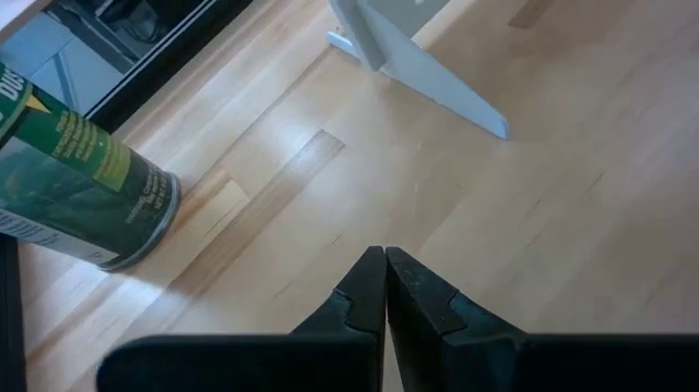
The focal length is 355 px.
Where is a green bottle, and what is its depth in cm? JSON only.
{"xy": [71, 180], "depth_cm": 15.9}
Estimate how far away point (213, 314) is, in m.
0.158
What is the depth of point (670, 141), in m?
0.118
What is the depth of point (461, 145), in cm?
15.0
